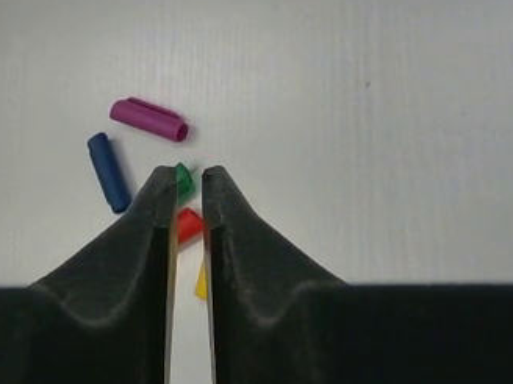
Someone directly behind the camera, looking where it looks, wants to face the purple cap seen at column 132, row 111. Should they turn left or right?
Left
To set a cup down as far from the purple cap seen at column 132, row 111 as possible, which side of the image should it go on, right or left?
Right
